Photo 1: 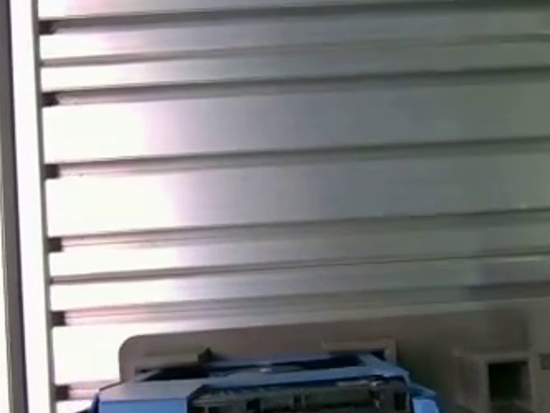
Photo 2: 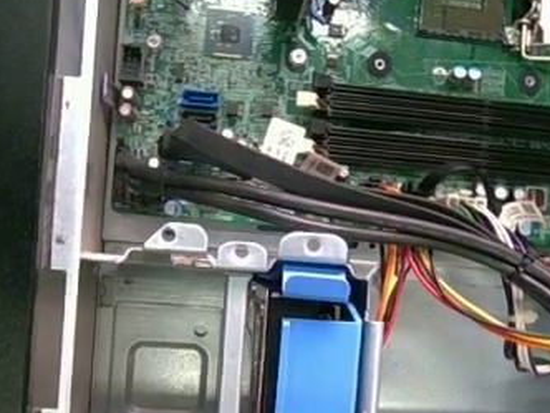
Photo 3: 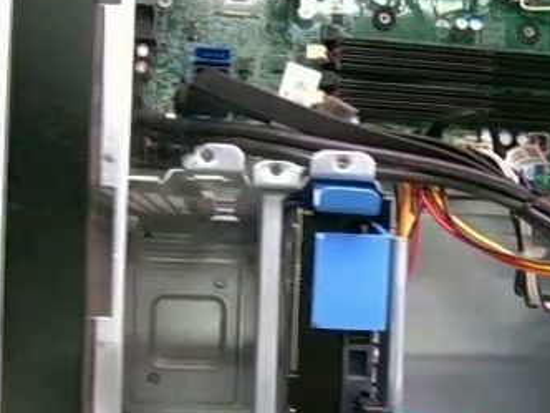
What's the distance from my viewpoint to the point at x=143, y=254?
0.325m

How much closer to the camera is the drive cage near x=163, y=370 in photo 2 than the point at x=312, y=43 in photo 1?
0.059m

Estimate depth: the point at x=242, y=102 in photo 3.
0.256m

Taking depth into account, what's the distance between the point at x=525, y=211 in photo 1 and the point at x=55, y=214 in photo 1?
0.256m

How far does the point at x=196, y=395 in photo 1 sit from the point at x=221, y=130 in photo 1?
0.191m

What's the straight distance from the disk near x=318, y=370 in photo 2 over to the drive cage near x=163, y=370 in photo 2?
0.165m

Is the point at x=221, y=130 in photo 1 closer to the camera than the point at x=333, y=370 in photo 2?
no

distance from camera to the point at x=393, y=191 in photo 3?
0.270m

